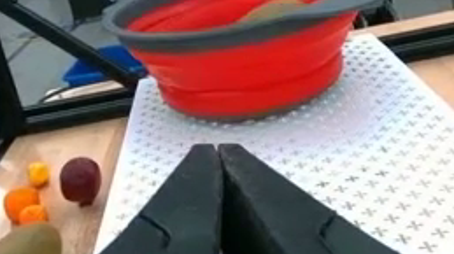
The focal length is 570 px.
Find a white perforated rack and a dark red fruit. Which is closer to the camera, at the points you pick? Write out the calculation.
White perforated rack: pixel (379, 151), depth ≈ 32.5 cm
Dark red fruit: pixel (79, 177), depth ≈ 60.1 cm
Comparison: 32.5 < 60.1
Closer to the camera: white perforated rack
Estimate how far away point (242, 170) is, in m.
0.090
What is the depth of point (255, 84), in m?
0.371
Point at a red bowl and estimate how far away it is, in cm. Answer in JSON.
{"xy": [235, 69], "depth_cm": 36.0}
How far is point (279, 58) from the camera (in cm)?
35.7
